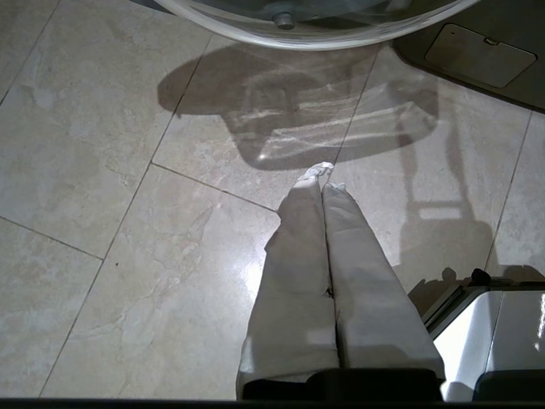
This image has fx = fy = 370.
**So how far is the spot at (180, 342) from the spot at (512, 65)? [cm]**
76.9 centimeters.

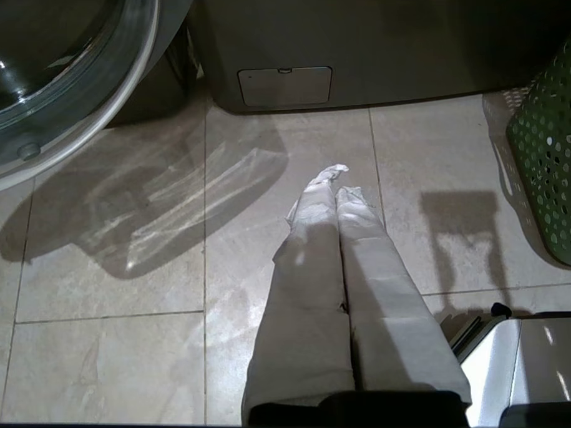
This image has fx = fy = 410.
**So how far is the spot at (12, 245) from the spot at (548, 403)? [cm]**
75.0 centimeters.

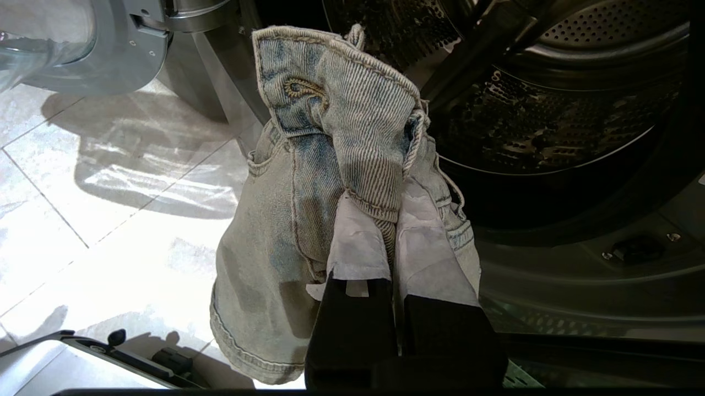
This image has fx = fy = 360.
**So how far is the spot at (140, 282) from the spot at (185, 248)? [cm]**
11.2 centimeters.

